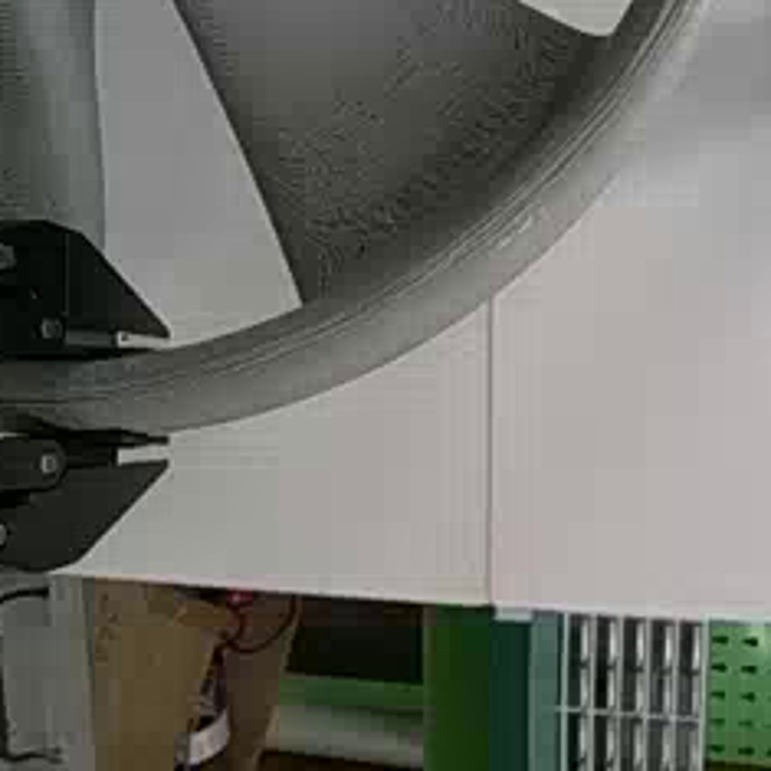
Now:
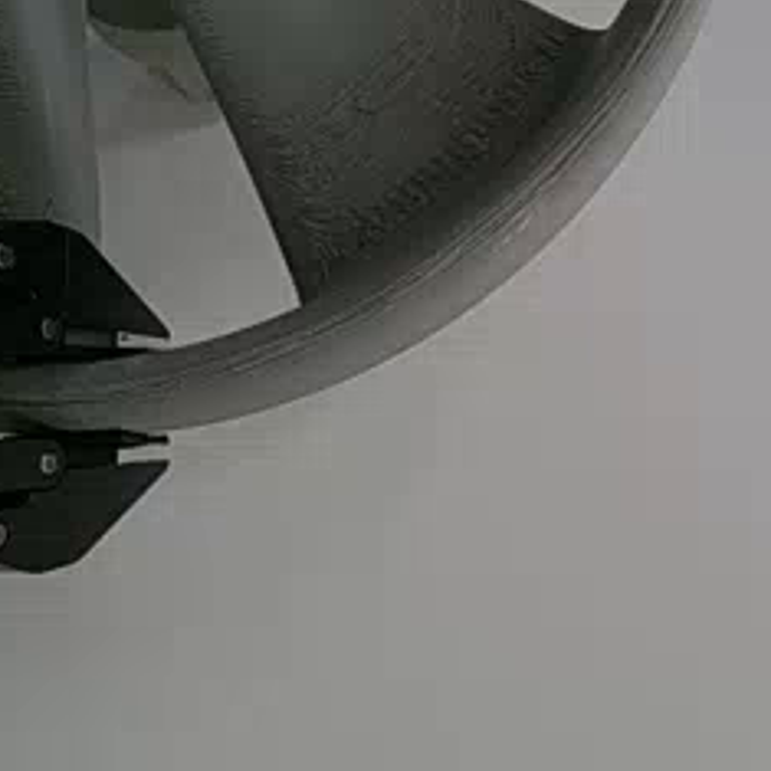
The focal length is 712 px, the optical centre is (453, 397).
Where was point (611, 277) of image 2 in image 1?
out of view
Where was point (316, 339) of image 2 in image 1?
moved
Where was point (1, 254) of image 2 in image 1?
on the gripper
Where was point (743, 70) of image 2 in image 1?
out of view
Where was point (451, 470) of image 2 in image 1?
out of view
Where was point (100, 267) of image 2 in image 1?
on the gripper
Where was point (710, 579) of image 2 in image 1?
out of view
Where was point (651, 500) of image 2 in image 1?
out of view
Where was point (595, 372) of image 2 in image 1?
out of view
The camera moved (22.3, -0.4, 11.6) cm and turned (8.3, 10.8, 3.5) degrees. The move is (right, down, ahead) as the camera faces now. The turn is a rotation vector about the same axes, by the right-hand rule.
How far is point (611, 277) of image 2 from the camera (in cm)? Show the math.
Match in image 1: out of view, so can't triangulate
Depth ≈ 26.7 cm
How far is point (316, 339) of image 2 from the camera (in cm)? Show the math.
Match in image 1: it moved, so can't triangulate
Depth ≈ 12.0 cm
